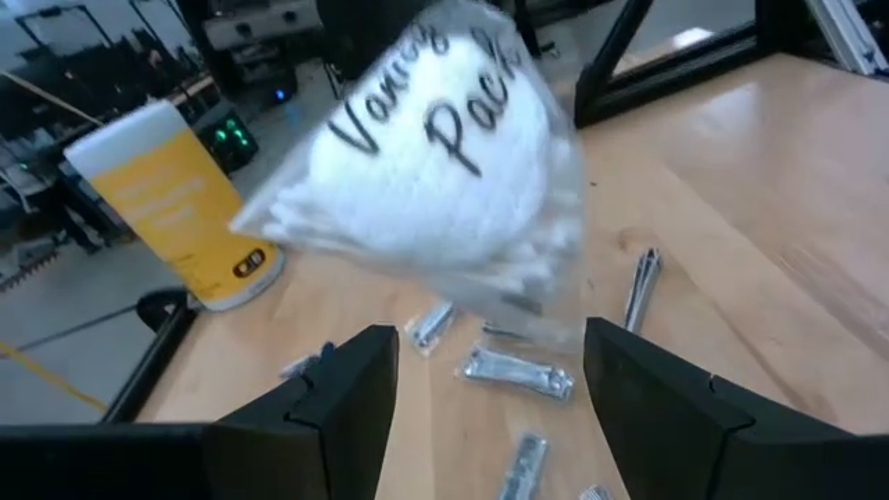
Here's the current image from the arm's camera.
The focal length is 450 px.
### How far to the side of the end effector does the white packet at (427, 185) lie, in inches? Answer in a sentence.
The lateral offset of the white packet at (427, 185) from the gripper fingertips is 0.6 in to the left.

